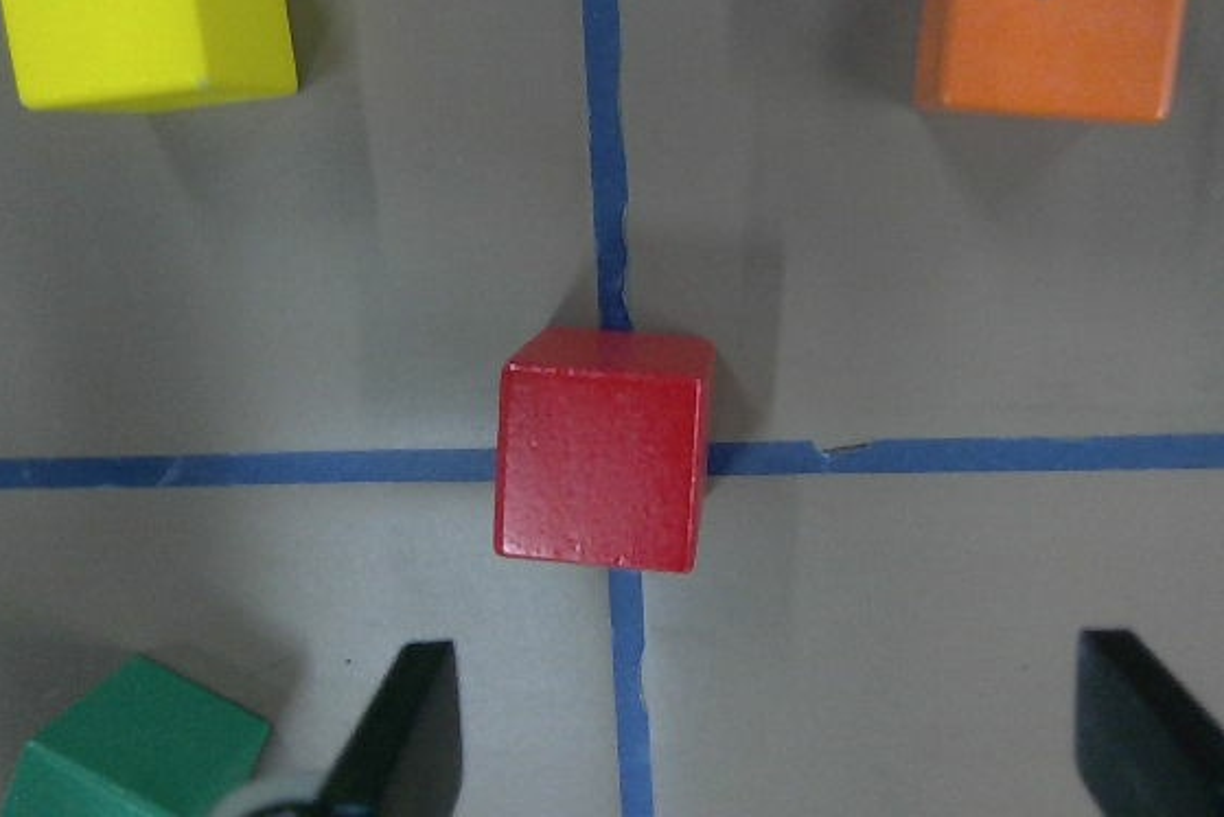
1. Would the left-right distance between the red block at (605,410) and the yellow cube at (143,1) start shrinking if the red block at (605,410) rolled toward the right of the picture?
no
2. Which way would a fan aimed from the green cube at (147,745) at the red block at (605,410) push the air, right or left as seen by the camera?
right
